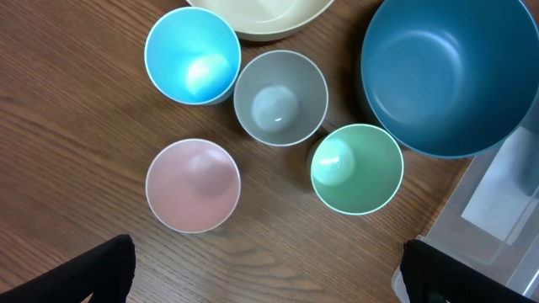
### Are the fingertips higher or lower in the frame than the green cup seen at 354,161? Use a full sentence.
In the frame, the fingertips appear lower than the green cup seen at 354,161.

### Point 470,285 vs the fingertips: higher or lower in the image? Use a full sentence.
Point 470,285 is lower in the image.

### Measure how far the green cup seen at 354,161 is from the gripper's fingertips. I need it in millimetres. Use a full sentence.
Distance from the claw tips to the green cup seen at 354,161 is estimated at 232 millimetres.

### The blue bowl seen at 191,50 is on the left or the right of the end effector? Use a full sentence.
The blue bowl seen at 191,50 is positioned to the gripper's left.

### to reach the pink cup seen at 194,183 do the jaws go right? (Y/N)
N

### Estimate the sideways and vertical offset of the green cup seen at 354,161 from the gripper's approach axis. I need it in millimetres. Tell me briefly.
It's 94 millimetres right and 71 millimetres down.

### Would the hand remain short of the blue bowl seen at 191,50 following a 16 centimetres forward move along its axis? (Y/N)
Y

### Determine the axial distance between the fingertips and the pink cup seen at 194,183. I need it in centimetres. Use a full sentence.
The fingertips would draw level with the pink cup seen at 194,183 after a forward move of 17.9 centimetres.

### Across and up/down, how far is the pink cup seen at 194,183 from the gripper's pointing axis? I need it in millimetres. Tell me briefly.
Go 83 millimetres left and 87 millimetres down.

